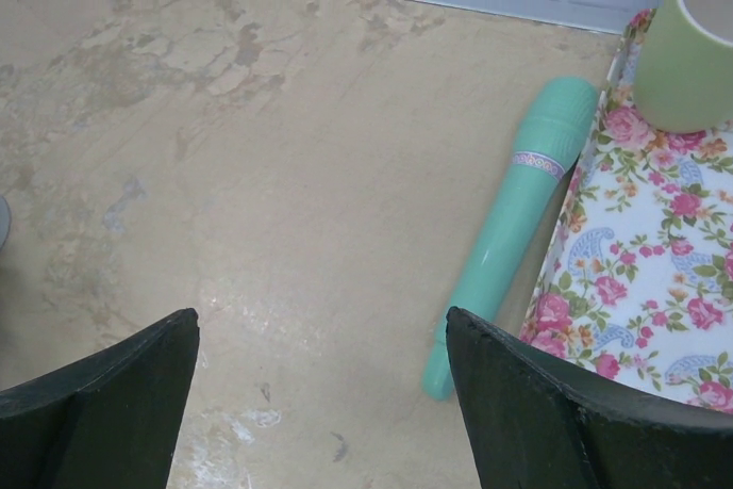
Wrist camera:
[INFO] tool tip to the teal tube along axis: 189 millimetres.
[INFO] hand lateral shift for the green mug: Right by 203 millimetres.
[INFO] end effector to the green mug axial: 161 millimetres.
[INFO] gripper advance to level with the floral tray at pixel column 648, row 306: 100 millimetres.
